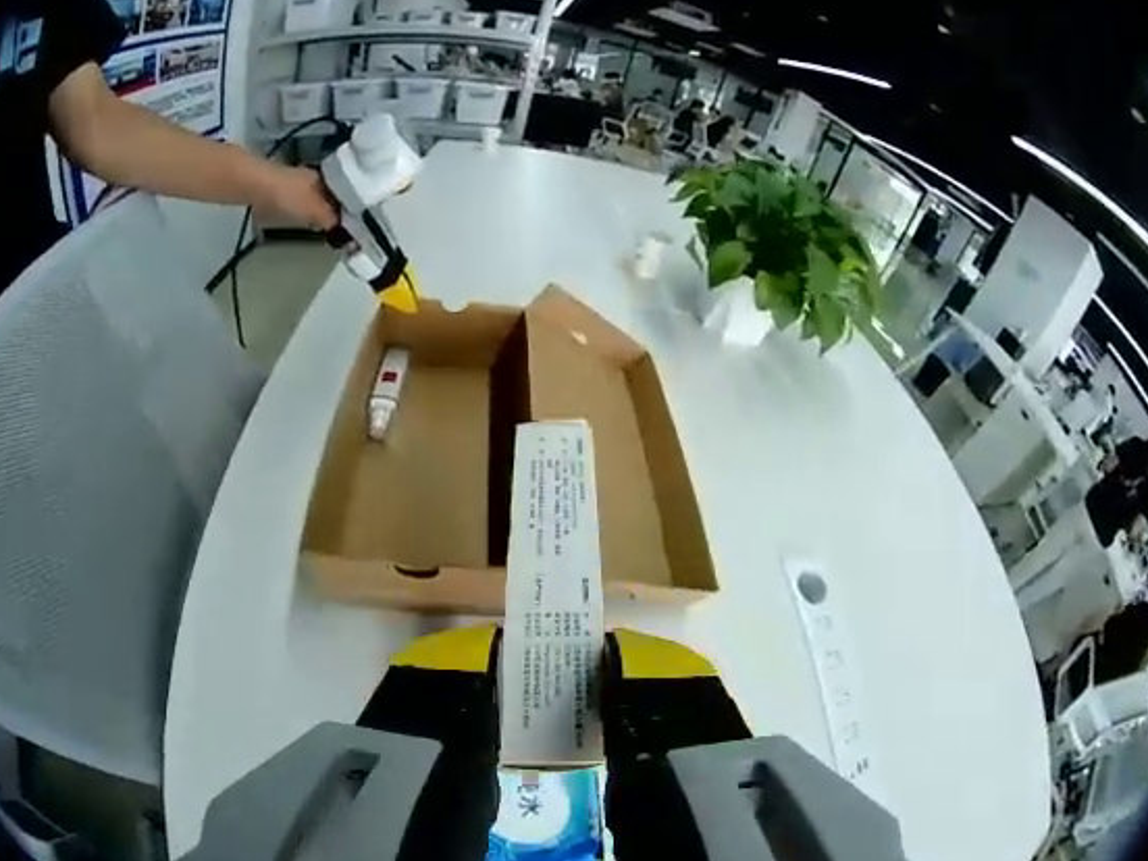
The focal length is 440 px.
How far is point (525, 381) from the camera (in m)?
0.389
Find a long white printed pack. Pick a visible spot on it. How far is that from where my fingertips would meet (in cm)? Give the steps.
Where the fingertips would meet: at (593, 602), depth ≈ 12.8 cm
Long white printed pack: at (554, 575), depth ≈ 11.7 cm
Forward = object depth - fingertip depth = 11.7 - 12.8 = -1.1 cm
Right of the fingertips ≈ -1.2 cm
Down from the fingertips ≈ -1.3 cm
Distance = √(forward² + right² + down²) = √((-1.1)² + (-1.2)² + (-1.3)²) = 2.1 cm
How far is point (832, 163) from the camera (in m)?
4.465
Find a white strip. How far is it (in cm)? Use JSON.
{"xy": [816, 606], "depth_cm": 37.5}
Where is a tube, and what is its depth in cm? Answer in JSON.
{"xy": [385, 387], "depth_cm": 41.1}
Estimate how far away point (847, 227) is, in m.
0.484
